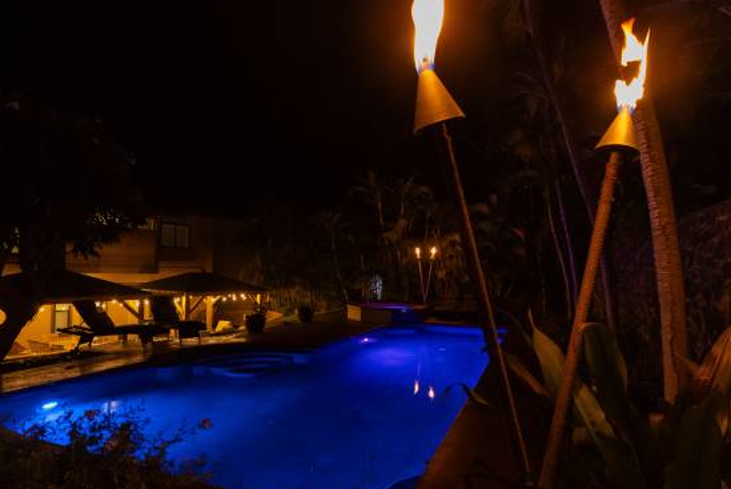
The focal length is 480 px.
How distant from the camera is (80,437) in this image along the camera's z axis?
3.28 meters

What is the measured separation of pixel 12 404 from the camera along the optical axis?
692 cm

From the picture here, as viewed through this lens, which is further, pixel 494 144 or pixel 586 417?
pixel 494 144

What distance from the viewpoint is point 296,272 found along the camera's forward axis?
21.9 m

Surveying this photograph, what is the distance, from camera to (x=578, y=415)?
2.60 m

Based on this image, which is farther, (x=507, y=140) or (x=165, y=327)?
(x=507, y=140)

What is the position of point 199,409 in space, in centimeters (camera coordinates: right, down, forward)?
(-303, 300, 843)

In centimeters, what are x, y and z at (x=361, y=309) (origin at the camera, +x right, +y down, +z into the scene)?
(-18, 245, 1775)

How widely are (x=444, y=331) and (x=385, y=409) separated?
28.2 feet

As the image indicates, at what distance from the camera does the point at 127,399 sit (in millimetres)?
8475

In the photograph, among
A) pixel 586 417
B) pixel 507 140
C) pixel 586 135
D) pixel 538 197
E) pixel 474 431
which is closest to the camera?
pixel 586 417

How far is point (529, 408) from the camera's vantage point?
5.40 metres

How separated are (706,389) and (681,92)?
38.8ft

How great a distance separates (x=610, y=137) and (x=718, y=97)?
1446 cm

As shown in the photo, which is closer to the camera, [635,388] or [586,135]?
[635,388]

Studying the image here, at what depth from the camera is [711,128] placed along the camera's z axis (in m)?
16.3

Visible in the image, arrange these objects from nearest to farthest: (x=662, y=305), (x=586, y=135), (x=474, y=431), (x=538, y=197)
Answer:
(x=662, y=305), (x=474, y=431), (x=586, y=135), (x=538, y=197)

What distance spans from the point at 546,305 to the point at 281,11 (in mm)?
13982

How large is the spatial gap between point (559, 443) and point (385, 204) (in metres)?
23.1

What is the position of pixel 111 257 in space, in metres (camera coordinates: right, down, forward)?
(-9.81, 0.53, 17.94)

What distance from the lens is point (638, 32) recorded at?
7.71ft

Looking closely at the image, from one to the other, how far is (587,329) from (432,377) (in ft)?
30.1

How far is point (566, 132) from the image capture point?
9.63 metres
